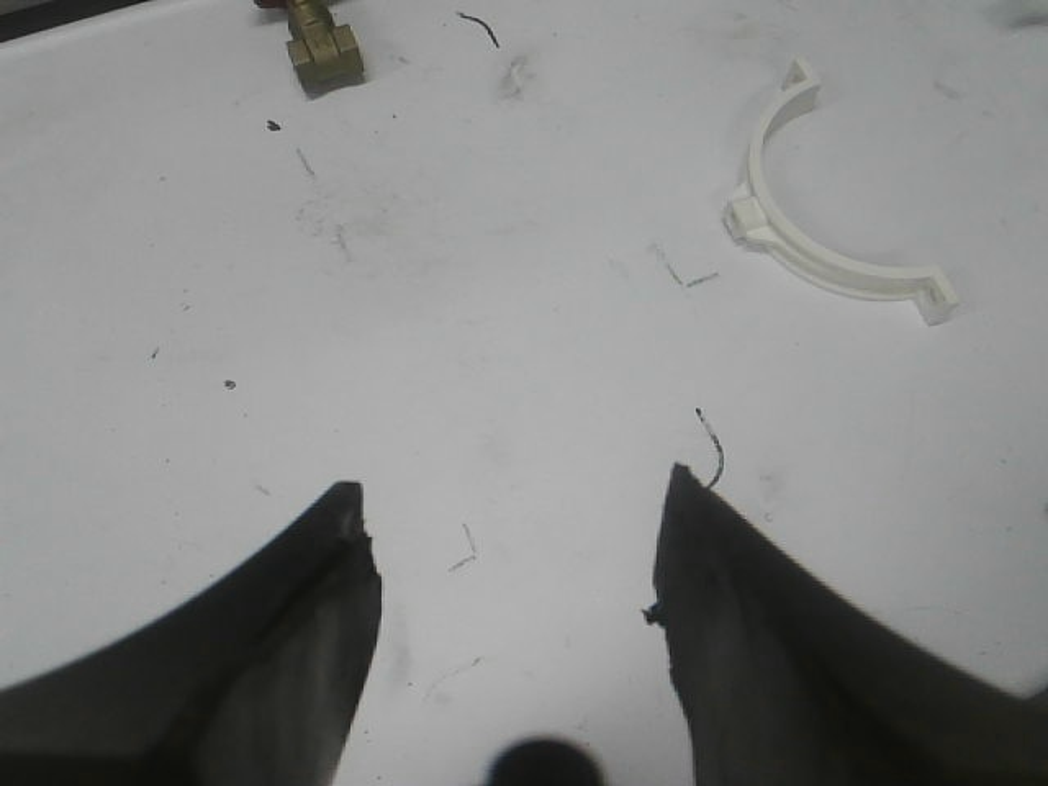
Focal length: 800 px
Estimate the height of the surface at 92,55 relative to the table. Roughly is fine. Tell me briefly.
Its height is 0 cm.
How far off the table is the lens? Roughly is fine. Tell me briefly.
It's 32 cm up.
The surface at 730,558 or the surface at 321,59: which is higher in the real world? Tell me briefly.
The surface at 730,558 is higher.
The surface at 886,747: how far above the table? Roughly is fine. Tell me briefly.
It's 25 cm up.
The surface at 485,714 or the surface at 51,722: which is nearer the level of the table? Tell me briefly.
It's the surface at 485,714.
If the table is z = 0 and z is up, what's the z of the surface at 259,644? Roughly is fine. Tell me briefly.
Its height is 24 cm.
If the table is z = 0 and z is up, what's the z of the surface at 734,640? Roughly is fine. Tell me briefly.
It's 22 cm up.
